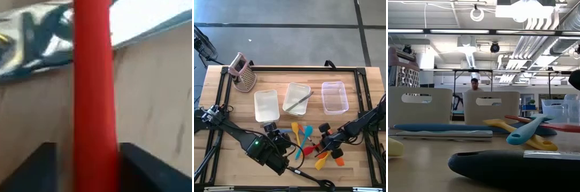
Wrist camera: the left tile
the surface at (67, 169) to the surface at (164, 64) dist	2in
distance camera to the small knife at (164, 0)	4in
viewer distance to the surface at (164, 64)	5in
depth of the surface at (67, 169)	4in
